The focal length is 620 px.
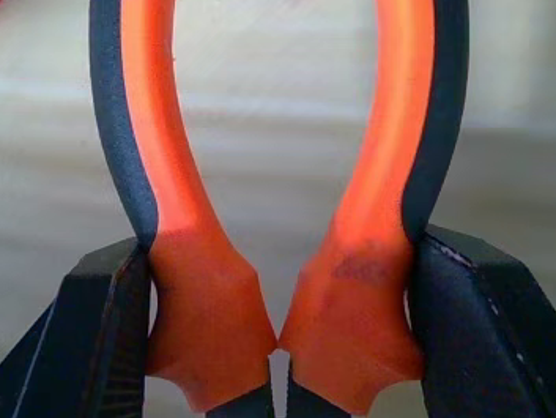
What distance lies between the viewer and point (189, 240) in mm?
87

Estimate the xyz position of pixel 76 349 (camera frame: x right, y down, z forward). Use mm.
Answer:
(-22, 15, 66)

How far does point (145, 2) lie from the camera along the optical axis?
3.41 inches

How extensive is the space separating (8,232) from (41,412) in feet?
0.438

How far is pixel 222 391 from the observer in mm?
88

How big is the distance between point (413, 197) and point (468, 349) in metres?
0.021

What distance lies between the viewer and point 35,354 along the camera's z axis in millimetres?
66

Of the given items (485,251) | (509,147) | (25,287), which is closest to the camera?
(485,251)

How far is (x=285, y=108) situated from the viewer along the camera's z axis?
155 mm

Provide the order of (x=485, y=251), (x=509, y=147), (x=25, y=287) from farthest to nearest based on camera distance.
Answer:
1. (x=25, y=287)
2. (x=509, y=147)
3. (x=485, y=251)

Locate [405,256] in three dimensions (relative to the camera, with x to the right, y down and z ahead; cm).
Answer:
(1.7, 0.6, 8.9)

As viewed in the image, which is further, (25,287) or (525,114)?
(25,287)

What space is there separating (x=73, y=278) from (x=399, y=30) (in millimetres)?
54

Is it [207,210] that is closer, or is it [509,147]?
[207,210]

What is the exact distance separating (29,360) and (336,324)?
4.2cm

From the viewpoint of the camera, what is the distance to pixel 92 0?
8.8 centimetres

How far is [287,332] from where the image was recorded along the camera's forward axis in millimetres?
91

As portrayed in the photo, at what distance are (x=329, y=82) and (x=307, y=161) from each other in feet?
0.067

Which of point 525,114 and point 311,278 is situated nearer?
point 311,278

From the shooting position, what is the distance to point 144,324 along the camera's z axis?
8.7cm

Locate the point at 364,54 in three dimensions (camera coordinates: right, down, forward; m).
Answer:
(0.020, -0.037, 0.151)

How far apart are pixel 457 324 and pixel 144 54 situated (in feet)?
0.180

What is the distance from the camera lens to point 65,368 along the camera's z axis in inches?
2.52
